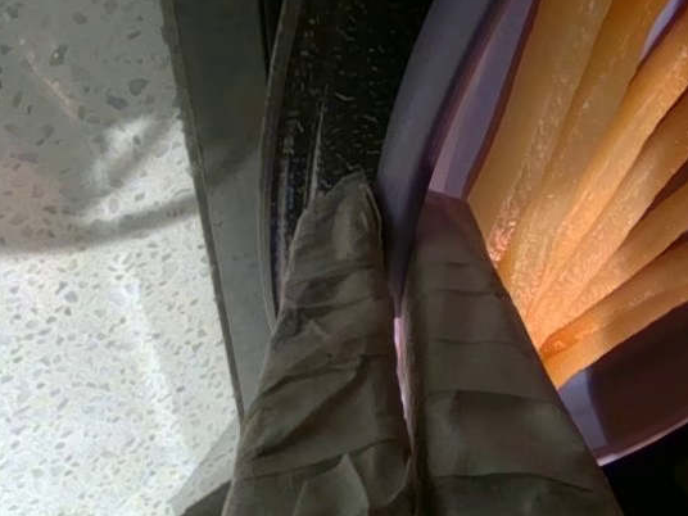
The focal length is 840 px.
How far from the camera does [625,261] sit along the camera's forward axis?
18.4cm

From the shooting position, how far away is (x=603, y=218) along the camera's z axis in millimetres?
170

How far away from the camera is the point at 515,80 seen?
5.56 inches

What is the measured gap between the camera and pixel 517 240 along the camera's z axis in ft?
0.511

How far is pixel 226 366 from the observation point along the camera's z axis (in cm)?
25.8

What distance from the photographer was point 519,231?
0.155 metres

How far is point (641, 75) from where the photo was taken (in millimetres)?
161

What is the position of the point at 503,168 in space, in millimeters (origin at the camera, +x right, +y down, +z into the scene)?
(28, -15, 148)

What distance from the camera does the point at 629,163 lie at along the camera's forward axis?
16.5 cm

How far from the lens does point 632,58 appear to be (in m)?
0.153
